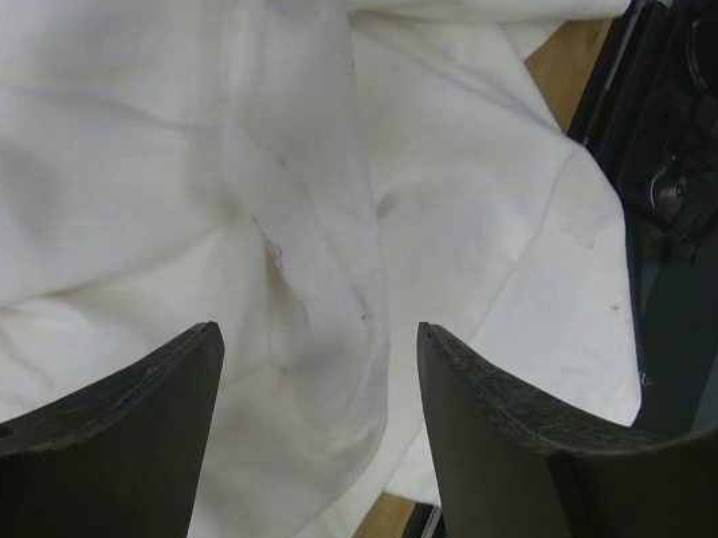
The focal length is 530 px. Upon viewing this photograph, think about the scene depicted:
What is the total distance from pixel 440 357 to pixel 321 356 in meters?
0.077

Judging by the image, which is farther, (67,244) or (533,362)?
(533,362)

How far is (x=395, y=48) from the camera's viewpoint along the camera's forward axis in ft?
0.795

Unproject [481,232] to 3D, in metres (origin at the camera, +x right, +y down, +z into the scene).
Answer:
(0.060, -0.018, 0.260)

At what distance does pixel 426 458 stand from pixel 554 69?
0.677 feet

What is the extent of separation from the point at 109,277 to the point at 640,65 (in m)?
0.284

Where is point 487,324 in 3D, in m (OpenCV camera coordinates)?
(0.063, 0.027, 0.261)

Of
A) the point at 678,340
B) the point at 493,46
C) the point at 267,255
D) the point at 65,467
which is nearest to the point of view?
the point at 65,467

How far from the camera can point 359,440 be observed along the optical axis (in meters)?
0.188

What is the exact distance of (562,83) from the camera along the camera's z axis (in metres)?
0.275

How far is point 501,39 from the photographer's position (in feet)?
0.858

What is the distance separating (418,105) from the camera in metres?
0.248

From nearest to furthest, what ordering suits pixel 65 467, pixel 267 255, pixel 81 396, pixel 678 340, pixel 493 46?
pixel 65 467, pixel 81 396, pixel 267 255, pixel 493 46, pixel 678 340

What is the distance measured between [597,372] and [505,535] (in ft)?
0.746

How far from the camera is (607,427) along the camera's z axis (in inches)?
3.05

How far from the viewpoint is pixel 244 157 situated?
7.53 inches

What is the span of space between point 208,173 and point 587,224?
0.186m

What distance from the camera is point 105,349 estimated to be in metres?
0.188

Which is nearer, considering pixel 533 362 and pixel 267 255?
pixel 267 255

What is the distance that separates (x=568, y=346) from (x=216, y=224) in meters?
0.185

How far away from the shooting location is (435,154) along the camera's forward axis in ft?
0.825

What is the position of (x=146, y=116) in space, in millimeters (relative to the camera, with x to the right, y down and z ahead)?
(-86, -62, 210)
